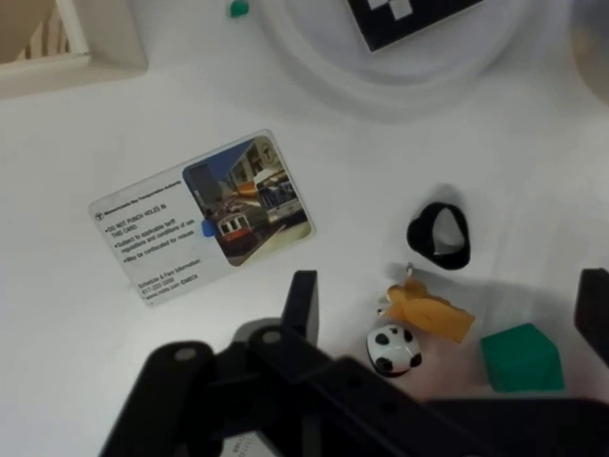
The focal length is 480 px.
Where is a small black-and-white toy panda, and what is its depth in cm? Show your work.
Position in the image: (394, 350)
Edges: (385, 325), (401, 374)
Size in the image = √((401 - 385)² + (374 - 325)²) = 52 px
Actual size ≈ 2.4 cm
Distance from the camera = focal length × actual size / size in the image = 480 × 2.4 / 52 = 22.2 cm
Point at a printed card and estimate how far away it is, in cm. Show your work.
Position in the image: (157, 245)
Edges: (116, 257), (293, 179)
Size in the image = √((293 - 116)² + (257 - 179)²) = 193 px
Actual size ≈ 8.7 cm
Distance from the camera = focal length × actual size / size in the image = 480 × 8.7 / 193 = 21.6 cm
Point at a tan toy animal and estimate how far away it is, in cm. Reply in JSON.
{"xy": [431, 311], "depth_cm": 22.8}
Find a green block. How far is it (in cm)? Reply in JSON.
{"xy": [524, 358], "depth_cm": 23.0}
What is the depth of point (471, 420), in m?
0.089
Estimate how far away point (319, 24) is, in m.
0.201
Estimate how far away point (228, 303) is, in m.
0.229
